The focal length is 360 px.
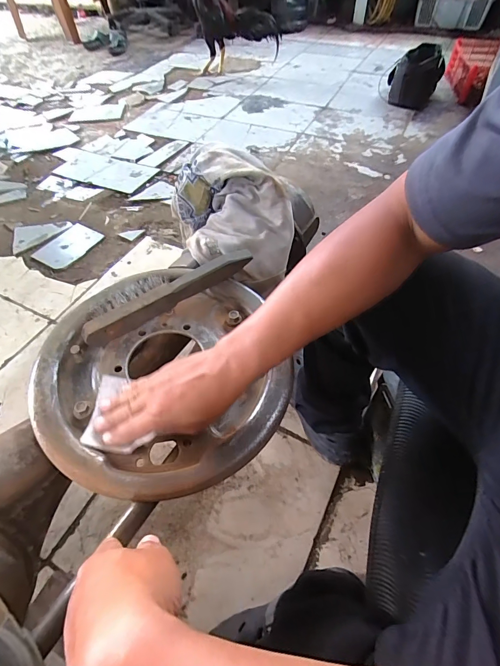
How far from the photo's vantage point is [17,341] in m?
0.883

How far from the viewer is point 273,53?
156.6 centimetres

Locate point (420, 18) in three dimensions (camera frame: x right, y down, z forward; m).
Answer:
(0.708, -1.312, 1.482)

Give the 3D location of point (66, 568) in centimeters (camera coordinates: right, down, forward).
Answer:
(-30.9, 39.7, 60.1)

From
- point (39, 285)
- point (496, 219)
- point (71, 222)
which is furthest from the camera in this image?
point (71, 222)

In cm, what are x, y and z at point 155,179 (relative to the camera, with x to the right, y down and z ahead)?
(-34.1, -55.6, 128.8)

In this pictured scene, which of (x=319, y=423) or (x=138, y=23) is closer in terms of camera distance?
(x=319, y=423)

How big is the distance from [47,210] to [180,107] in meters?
0.792

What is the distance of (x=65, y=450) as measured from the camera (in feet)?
1.175

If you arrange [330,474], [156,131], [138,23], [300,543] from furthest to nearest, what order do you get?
[138,23] → [156,131] → [330,474] → [300,543]

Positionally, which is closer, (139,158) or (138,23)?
(139,158)

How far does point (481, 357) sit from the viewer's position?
36.1 centimetres

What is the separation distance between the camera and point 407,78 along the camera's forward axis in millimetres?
1271

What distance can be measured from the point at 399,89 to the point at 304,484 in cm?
139.0

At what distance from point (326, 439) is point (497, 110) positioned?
55.0 cm

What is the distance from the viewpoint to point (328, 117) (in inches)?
55.00

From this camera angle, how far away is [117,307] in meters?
0.445

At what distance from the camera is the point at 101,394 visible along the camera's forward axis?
0.401 meters

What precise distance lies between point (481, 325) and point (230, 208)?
0.383 meters

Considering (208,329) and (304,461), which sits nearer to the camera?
(208,329)

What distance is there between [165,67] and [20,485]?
2.042 m

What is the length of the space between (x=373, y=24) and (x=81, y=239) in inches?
60.61

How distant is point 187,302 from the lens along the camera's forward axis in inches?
19.22
